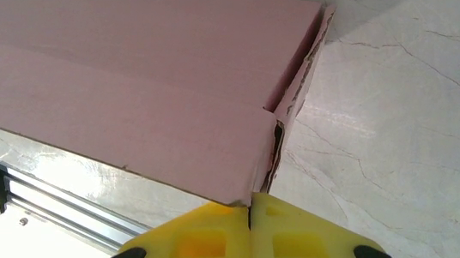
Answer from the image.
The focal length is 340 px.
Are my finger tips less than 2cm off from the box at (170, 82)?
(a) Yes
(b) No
b

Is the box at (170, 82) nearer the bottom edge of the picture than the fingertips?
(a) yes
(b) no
b

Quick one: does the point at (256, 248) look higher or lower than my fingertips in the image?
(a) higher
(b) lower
b

